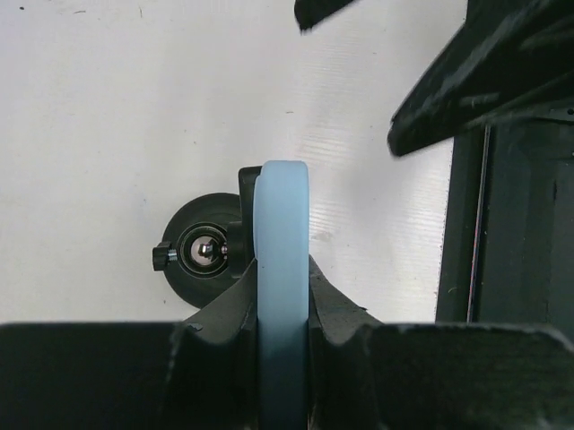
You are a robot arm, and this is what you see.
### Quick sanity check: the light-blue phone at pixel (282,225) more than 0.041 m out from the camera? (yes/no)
yes

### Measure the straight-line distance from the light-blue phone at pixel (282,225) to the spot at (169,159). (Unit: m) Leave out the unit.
0.31

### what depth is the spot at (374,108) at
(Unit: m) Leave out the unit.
0.36

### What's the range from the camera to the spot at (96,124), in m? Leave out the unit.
0.37

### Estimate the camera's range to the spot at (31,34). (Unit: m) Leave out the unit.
0.38

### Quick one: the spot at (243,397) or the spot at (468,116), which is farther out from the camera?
spot at (468,116)

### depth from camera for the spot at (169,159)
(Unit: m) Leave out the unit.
0.36

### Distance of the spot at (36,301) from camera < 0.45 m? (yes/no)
yes

